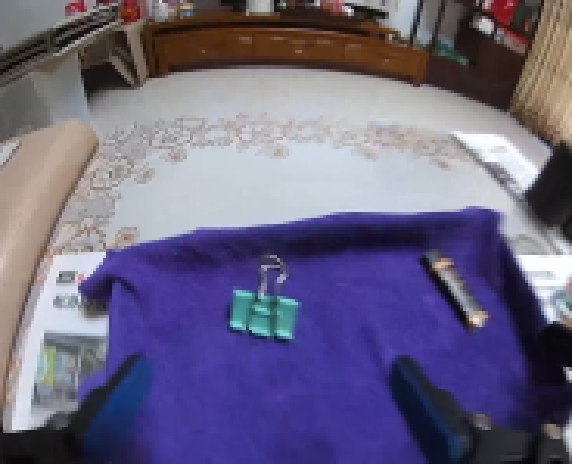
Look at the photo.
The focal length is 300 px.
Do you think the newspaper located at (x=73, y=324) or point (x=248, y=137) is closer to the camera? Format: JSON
{"answer": "newspaper located at (x=73, y=324)"}

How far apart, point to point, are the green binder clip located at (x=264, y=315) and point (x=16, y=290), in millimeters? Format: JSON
{"answer_mm": 221}

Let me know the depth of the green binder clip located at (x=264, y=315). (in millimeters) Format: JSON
{"answer_mm": 183}

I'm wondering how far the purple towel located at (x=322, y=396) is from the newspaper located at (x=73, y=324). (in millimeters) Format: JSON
{"answer_mm": 193}

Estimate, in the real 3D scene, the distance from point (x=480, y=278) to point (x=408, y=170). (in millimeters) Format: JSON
{"answer_mm": 160}

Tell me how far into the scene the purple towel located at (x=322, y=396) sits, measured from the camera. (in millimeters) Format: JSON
{"answer_mm": 162}

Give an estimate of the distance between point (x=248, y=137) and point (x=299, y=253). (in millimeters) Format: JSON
{"answer_mm": 194}

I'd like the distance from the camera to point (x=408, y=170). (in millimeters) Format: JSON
{"answer_mm": 338}

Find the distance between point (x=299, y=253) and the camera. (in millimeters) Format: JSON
{"answer_mm": 221}

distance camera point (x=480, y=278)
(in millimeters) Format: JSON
{"answer_mm": 230}

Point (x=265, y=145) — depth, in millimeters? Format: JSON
{"answer_mm": 341}

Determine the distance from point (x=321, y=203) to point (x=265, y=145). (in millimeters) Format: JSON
{"answer_mm": 111}

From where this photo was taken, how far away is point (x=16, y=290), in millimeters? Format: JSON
{"answer_mm": 176}

